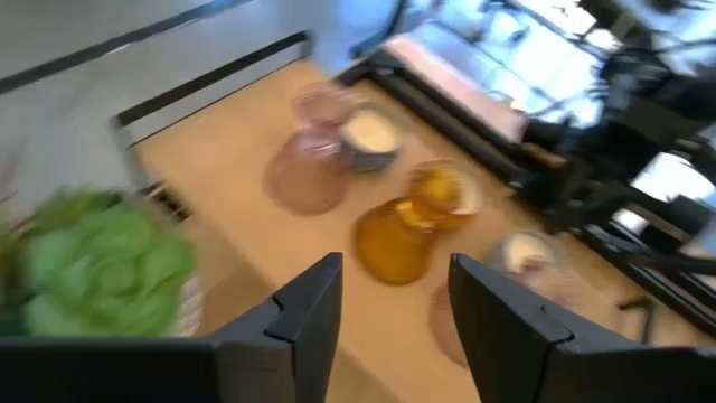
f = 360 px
Which horizontal direction does the green succulent at (95, 263) take toward the pink holder at (308, 168) in this image, right or left?
Right
Image-space vertical direction needed to move the pink holder at (308, 168) onto the green succulent at (95, 263): up or down?
Down
